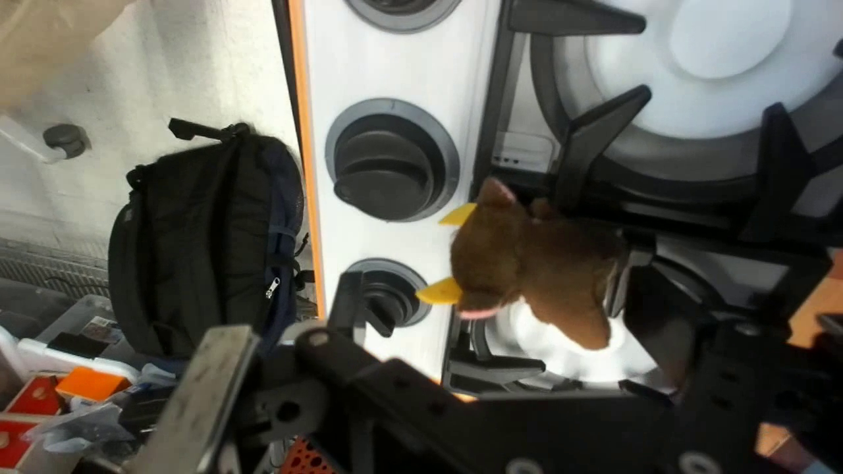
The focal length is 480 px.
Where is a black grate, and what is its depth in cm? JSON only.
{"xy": [597, 136], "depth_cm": 15.9}
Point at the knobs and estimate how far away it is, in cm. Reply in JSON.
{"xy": [389, 170], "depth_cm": 18.1}
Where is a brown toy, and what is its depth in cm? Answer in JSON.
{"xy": [559, 270], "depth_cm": 15.9}
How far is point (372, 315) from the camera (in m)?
0.238
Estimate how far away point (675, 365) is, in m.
0.124
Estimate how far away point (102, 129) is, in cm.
93.7
